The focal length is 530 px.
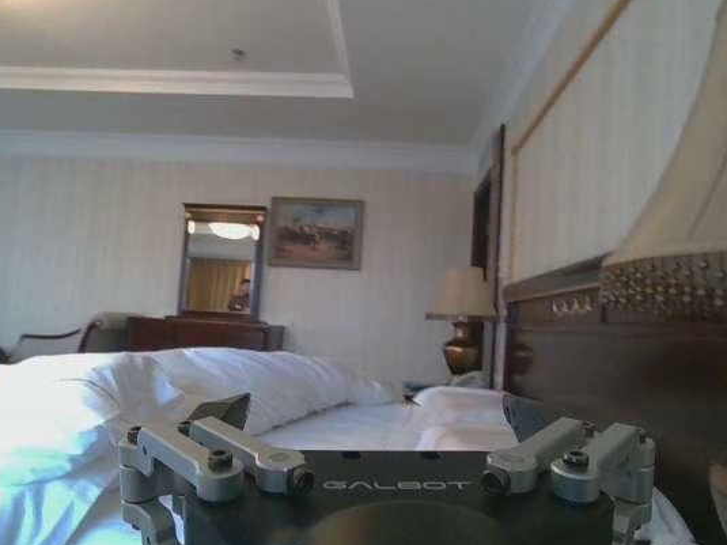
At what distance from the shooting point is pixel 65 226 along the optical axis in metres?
4.522

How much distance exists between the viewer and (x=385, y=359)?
14.120 ft

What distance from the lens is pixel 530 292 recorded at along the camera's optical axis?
7.220 ft

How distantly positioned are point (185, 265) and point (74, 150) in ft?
4.771

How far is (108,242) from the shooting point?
4.493 metres

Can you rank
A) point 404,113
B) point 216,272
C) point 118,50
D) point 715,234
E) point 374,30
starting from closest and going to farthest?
1. point 715,234
2. point 374,30
3. point 118,50
4. point 404,113
5. point 216,272

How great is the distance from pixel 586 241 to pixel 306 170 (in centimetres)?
307.8

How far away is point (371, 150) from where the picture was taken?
14.636 ft

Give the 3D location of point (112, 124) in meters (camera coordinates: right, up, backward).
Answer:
(-2.043, 1.205, -4.301)

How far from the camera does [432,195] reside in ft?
14.459

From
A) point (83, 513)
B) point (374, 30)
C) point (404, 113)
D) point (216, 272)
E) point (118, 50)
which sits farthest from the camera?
point (216, 272)

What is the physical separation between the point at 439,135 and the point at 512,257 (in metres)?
1.695

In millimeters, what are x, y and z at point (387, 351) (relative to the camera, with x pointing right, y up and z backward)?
(195, -636, -4309)

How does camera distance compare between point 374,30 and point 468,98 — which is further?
point 468,98

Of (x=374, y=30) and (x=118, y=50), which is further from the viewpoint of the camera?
(x=118, y=50)

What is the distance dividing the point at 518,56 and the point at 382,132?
1486mm

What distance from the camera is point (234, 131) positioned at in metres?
4.300

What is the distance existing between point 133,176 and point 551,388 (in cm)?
392.6

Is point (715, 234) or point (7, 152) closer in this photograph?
point (715, 234)

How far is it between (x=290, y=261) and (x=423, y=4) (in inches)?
94.06

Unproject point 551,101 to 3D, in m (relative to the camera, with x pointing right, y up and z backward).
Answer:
(0.784, 0.717, -2.257)

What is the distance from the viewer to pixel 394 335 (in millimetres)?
4318

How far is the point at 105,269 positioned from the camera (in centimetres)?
447.2
